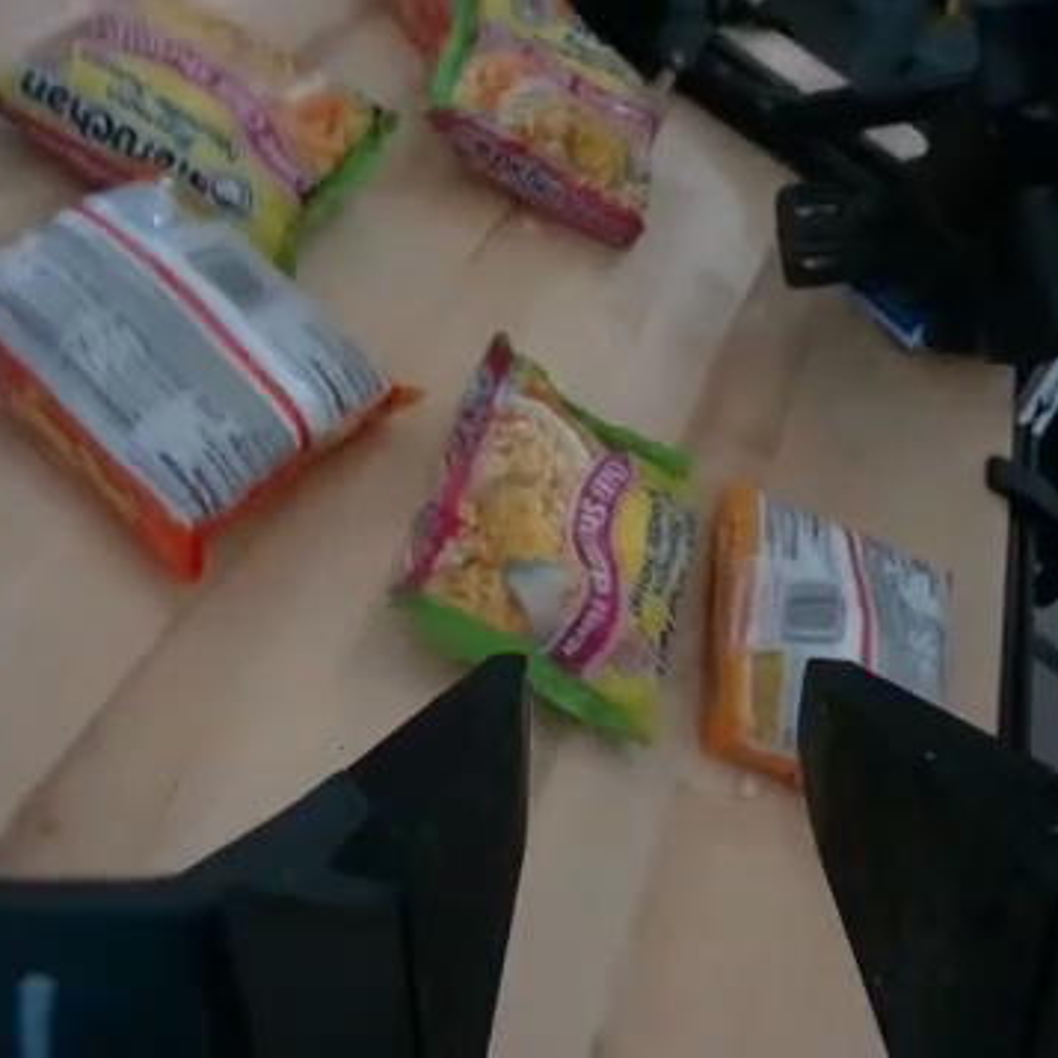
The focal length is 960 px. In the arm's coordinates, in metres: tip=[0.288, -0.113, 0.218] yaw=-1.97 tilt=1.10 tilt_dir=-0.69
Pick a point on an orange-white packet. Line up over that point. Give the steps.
Orange-white packet: at (122, 321)
Spot straight below the gripper: (239, 1045)
Offset right in the picture ≈ -0.094 m
Offset up in the picture ≈ 0.199 m
Picture right, in the arm's axes = (cos(yaw), sin(yaw)) = (cos(-1.97), sin(-1.97)) = (-0.389, -0.921)
Picture up, in the arm's axes = (-sin(yaw), cos(yaw)) = (0.921, -0.389)
Move = offset right × picture right + offset up × picture up = -0.094 × (-0.389, -0.921) + 0.199 × (0.921, -0.389) = (0.220, 0.009) m
New position = tip + move = (0.288, -0.113) + (0.220, 0.009) = (0.508, -0.104) m
Distance to move = √(0.220² + 0.009²) = 0.220 m
Already lined up (within 0.02 m)? 0.220 ≥ 0.02, so no
